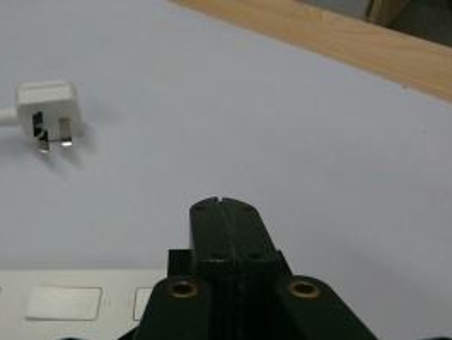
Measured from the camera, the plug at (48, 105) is 21 centimeters away.
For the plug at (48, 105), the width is 3 centimeters.
